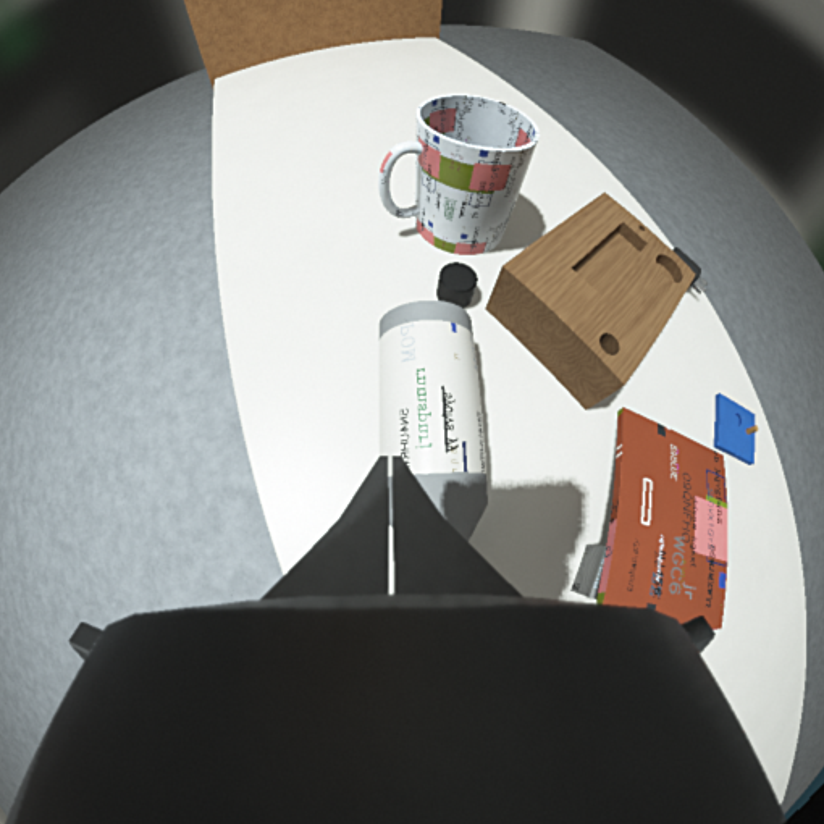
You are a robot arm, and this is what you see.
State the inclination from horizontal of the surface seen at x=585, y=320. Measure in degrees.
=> 0
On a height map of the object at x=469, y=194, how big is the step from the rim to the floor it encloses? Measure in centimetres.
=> 11.9
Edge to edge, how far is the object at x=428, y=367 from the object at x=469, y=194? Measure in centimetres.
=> 9.5
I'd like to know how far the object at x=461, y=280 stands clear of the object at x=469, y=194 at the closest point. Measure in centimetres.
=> 3.1
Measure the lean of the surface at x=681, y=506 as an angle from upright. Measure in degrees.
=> 75
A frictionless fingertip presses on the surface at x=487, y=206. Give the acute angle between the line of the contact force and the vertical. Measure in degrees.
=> 88
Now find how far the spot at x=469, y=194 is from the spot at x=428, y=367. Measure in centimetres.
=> 14.6
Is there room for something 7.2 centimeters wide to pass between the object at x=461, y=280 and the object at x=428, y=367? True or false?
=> False.
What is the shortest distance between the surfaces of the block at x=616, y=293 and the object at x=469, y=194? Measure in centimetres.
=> 4.0
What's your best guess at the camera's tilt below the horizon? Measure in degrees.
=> 74
